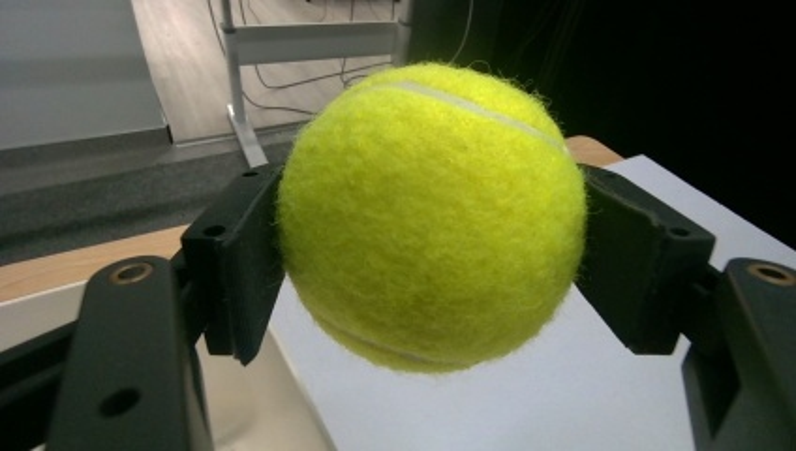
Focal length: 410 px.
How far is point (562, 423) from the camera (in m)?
0.293
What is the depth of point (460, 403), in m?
0.293
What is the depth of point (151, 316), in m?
0.062
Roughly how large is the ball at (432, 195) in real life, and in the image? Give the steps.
True size ≈ 6.8 cm
Endpoints: (432, 62), (432, 371)
Size in pixels = 371 − 62 = 309 px
